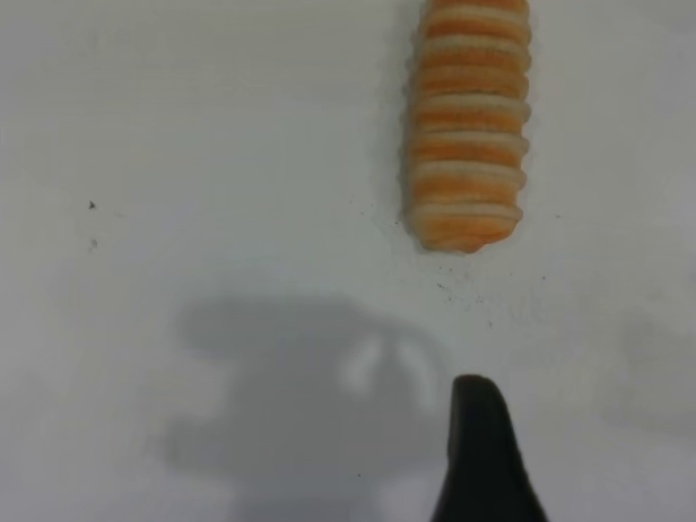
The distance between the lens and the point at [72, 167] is 35 centimeters.
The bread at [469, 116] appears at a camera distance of 33 centimeters.
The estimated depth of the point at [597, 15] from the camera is 38 centimeters.
